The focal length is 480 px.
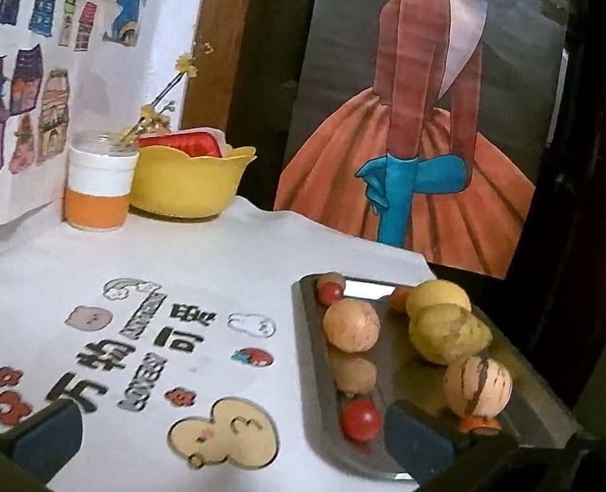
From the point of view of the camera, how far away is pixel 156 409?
0.251m

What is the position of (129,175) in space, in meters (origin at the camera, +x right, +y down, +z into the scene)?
(-0.199, -0.085, 0.521)

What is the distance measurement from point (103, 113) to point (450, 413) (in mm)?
556

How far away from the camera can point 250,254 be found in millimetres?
566

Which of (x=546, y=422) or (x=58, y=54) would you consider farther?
(x=58, y=54)

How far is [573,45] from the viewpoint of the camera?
37.64 inches

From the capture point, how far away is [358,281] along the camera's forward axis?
0.518m

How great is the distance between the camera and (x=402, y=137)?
1004 millimetres

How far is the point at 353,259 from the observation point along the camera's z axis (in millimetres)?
648

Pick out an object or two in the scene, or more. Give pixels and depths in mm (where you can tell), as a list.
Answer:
- striped pale melon [479, 386]: 290 mm
- white tabletop [127, 345]: 307 mm
- yellow bowl [187, 182]: 582 mm
- metal tray [309, 357]
- yellow-green mango [449, 332]: 363 mm
- tan round fruit [351, 324]: 371 mm

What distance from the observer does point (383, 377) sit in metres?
0.352

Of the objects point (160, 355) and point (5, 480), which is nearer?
point (5, 480)

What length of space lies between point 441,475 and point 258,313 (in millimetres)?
342

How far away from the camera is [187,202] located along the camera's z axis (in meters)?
0.604

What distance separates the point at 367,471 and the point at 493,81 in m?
0.981

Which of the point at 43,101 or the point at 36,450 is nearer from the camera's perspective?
the point at 36,450

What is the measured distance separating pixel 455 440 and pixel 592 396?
3.183ft

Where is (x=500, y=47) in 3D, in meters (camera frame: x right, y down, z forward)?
(0.463, -0.457, 0.953)
